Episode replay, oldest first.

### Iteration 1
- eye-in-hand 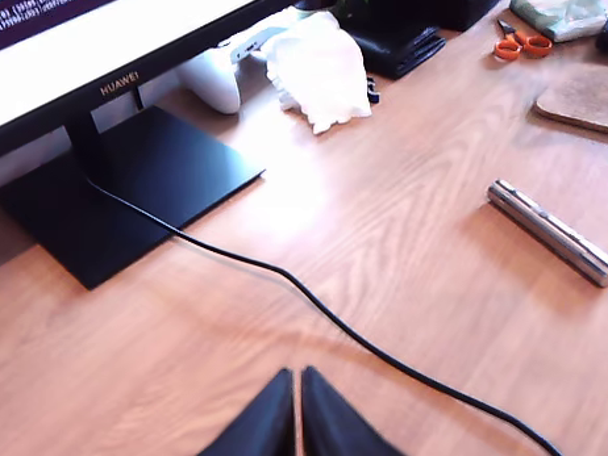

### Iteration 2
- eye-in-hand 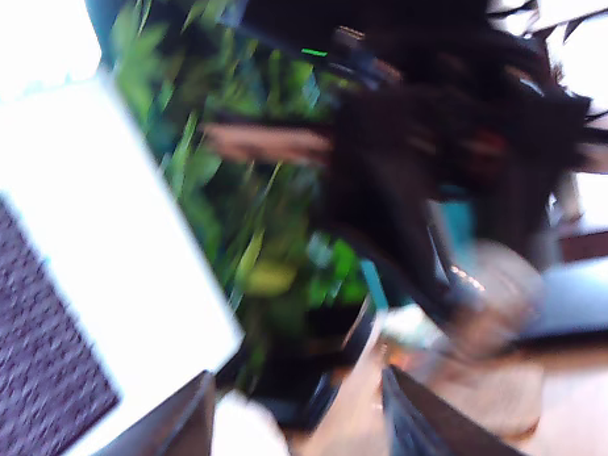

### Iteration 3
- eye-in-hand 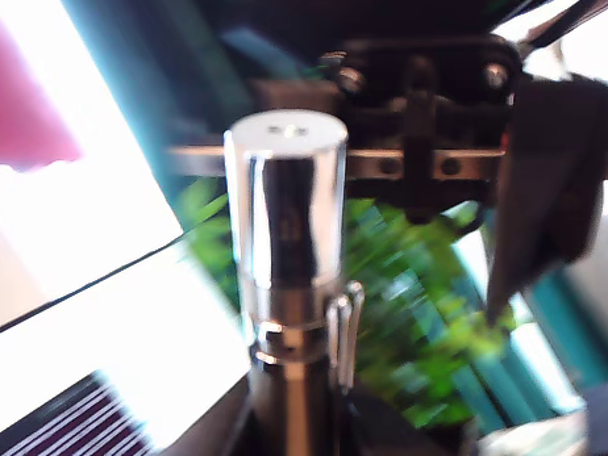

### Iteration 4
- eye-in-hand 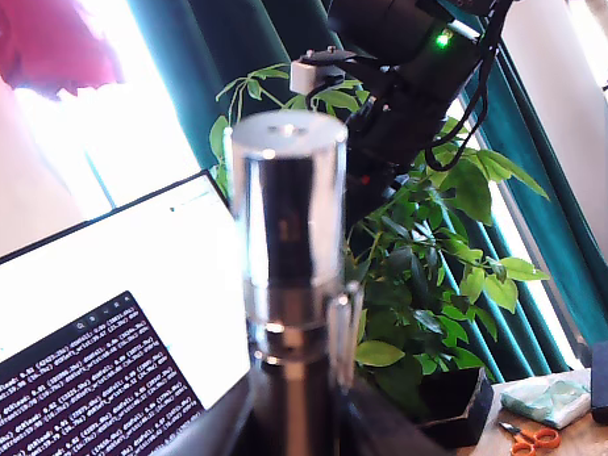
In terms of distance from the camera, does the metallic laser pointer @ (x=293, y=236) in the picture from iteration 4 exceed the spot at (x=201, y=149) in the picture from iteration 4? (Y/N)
N
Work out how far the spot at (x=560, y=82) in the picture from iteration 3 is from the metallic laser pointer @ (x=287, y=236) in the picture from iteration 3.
13 cm

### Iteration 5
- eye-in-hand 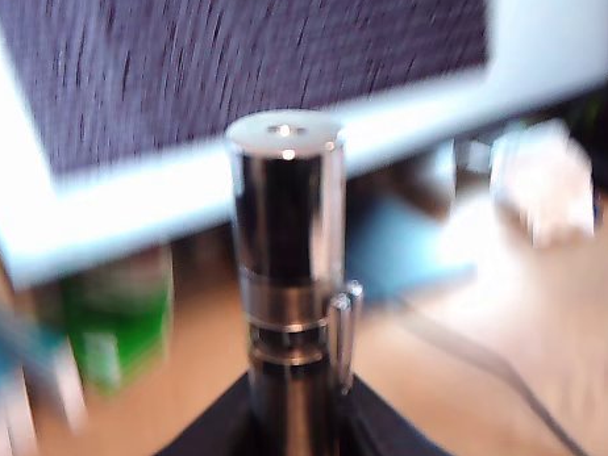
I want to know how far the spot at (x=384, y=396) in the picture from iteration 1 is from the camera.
35 cm

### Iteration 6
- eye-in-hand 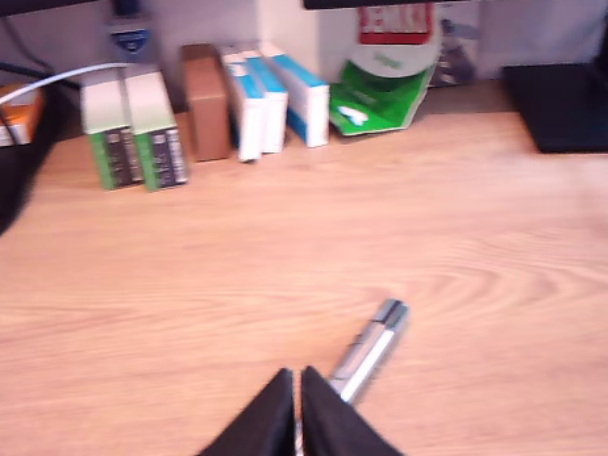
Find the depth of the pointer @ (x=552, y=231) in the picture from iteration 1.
41 cm
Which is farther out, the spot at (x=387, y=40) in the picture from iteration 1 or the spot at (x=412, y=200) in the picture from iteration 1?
The spot at (x=387, y=40) in the picture from iteration 1
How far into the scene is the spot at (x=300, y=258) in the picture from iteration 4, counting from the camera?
8 cm
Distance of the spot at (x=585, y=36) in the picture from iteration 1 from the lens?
64 cm
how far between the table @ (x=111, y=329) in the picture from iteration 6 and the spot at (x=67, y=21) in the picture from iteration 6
37 cm
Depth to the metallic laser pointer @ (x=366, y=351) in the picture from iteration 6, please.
28 cm
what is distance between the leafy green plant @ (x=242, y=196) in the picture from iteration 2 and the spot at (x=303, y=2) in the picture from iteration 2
47 cm
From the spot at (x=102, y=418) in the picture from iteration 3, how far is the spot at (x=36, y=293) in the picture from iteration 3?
16 cm
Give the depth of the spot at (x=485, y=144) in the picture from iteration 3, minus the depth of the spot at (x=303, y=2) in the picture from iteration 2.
-6 cm
